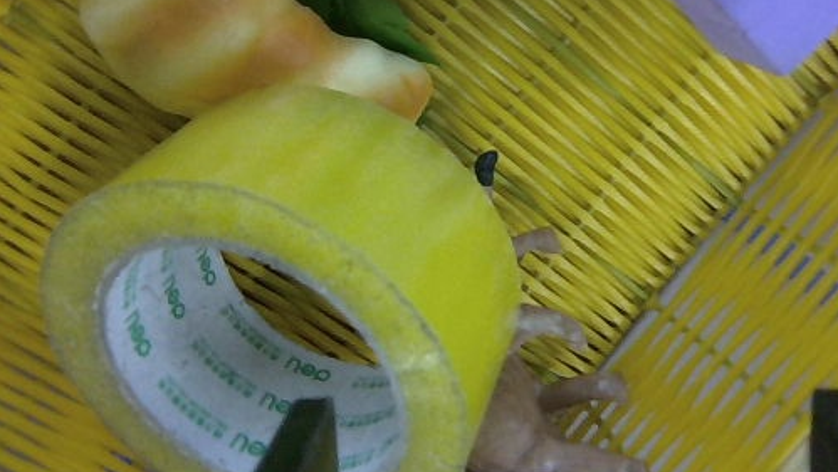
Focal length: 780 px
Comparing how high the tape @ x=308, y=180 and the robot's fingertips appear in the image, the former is higher.
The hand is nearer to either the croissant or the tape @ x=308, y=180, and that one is the tape.
